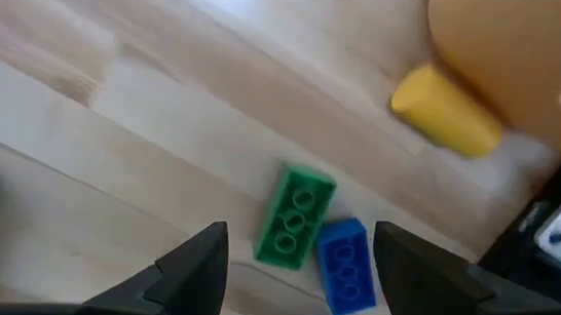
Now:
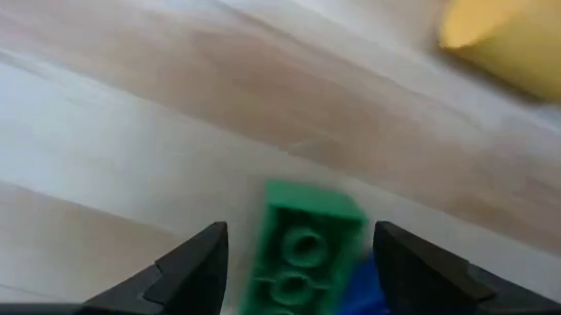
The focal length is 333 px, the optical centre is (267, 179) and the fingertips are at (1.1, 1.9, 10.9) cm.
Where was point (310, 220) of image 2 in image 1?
[309, 183]
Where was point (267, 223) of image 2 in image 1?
[286, 182]
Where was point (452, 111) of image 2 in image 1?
[395, 142]
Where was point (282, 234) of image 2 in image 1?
[292, 189]
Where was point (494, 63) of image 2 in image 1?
[417, 122]
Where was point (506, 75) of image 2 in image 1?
[423, 129]
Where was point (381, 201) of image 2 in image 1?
[347, 183]
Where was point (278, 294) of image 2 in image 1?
[287, 225]
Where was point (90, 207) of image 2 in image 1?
[172, 153]
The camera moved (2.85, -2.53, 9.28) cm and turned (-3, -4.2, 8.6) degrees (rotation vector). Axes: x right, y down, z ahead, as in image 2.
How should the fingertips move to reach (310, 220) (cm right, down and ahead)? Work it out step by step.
Match in image 1: (309, 183)
Lens distortion: small
Corrected for the turn = (309, 183) rotated by (3, 4.2, -8.6) degrees = (333, 157)
Shift in y = 157 - 220 = -63 px
Pixels from centre = 157 - 179 = -22 px
Depth = (focal length × move down - pixels from centre × move ahead) / shift = (333 × (-2.53) - (-22) × 9.28) / (-63) = (-842.49 - (-204.16)) / (-63) = -638.33 / (-63) = 10.1 cm
Right of the camera = (x - centre x) × depth / focal length = (310 - 267) × 10.1 / 333 = 1.3 cm
Down from the camera = (y - centre y) × depth / focal length = (220 - 179) × 10.1 / 333 = 1.2 cm
Offset = (right, down, depth) - fingertips = (1.3, 1.2, 10.1) - (1.1, 1.9, 10.9) = (0.2, -0.7, -0.8) cm
Would the fingertips close on that exact spot? yes
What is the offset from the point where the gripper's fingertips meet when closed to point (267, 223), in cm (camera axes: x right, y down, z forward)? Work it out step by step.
Match in image 1: (286, 182)
Lens distortion: small
Corrected for the turn = (286, 182) rotated by (3, 4.2, -8.6) degrees = (310, 160)
Shift in y = 160 - 223 = -63 px
Pixels from centre = 160 - 179 = -19 px
Depth = (focal length × move down - pixels from centre × move ahead) / shift = (333 × (-2.53) - (-19) × 9.28) / (-63) = (-842.49 - (-176.32)) / (-63) = -666.17 / (-63) = 10.6 cm
Right of the camera = (x - centre x) × depth / focal length = (267 - 267) × 10.6 / 333 = 0.0 cm
Down from the camera = (y - centre y) × depth / focal length = (223 - 179) × 10.6 / 333 = 1.4 cm
Offset = (right, down, depth) - fingertips = (0.0, 1.4, 10.6) - (1.1, 1.9, 10.9) = (-1.1, -0.5, -0.3) cm
Would the fingertips close on that exact spot? yes
